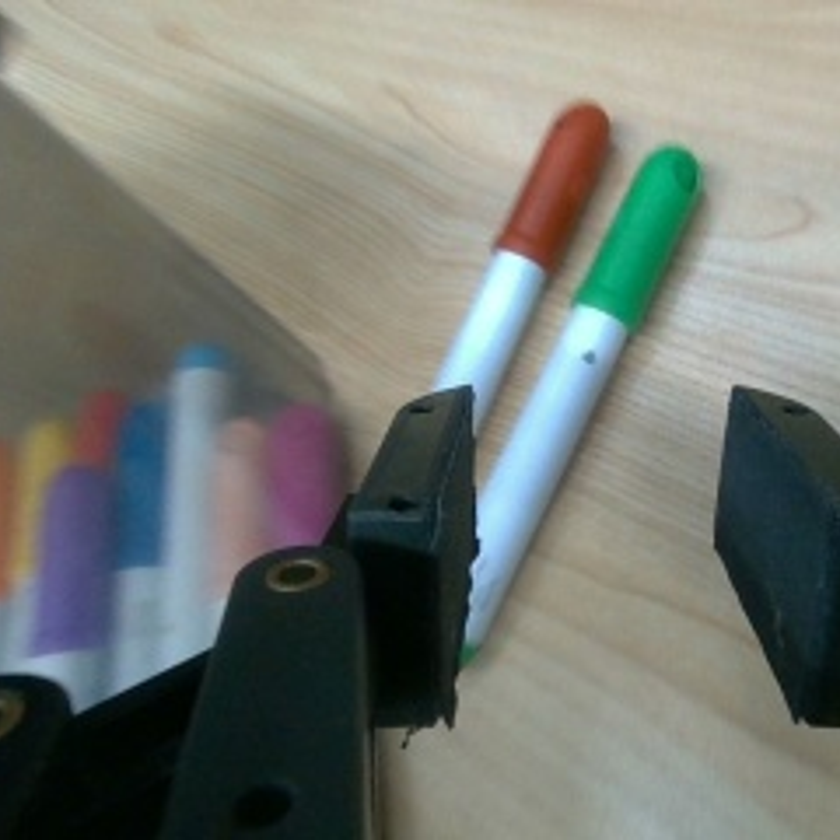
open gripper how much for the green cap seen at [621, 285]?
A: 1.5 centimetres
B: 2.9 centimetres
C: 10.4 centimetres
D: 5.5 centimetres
A: 1.5 centimetres
